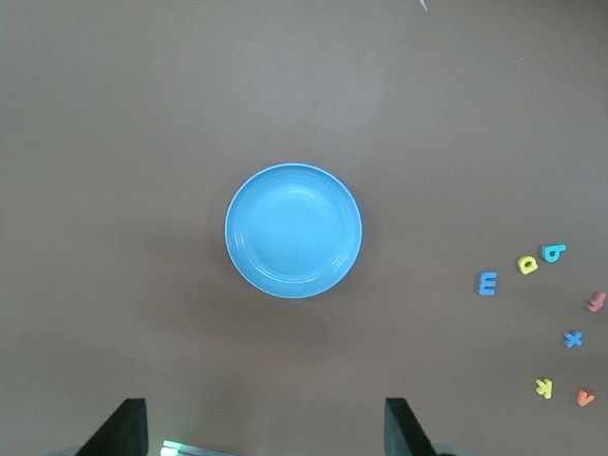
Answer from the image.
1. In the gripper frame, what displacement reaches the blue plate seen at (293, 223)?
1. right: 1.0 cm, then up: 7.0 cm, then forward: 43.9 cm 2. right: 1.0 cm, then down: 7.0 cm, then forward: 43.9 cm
1
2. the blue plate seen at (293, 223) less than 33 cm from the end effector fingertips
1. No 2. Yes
1
